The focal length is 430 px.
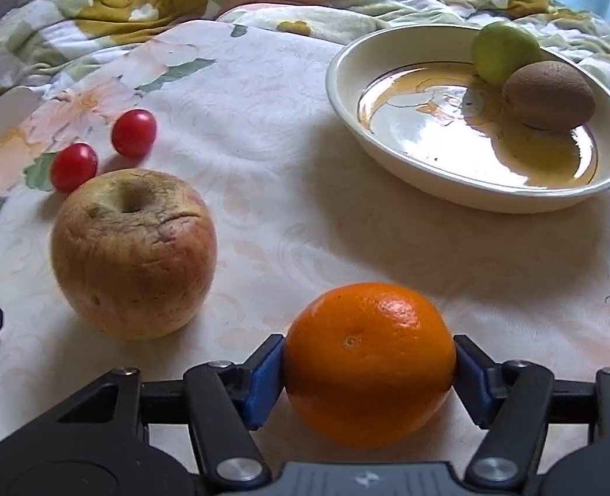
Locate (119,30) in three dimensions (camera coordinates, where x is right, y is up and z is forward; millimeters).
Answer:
(-425, 470, 814)

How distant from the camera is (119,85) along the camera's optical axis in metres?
0.325

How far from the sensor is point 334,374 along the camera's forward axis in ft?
0.359

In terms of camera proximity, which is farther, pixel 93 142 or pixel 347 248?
pixel 93 142

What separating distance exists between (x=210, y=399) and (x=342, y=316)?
0.150 ft

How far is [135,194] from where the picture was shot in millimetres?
158

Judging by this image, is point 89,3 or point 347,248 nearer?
point 347,248

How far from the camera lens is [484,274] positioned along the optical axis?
0.185m

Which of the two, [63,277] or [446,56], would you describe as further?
[446,56]

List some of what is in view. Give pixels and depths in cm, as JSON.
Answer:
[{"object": "kiwi", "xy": [549, 93], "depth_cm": 21.8}, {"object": "small green fruit", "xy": [503, 51], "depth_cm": 24.4}, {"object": "cream bowl", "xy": [476, 196], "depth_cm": 18.0}, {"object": "large wrinkled apple", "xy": [133, 252], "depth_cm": 13.8}]

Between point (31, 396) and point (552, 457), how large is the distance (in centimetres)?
21.4

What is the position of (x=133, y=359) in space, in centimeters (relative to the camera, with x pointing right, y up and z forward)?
(-7.4, -4.7, 17.1)

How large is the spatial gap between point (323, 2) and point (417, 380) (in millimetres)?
882

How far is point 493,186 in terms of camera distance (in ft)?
0.561

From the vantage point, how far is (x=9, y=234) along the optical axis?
226mm

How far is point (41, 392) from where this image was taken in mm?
162

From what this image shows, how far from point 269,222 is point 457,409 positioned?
12.2 centimetres

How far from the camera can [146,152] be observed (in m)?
0.260
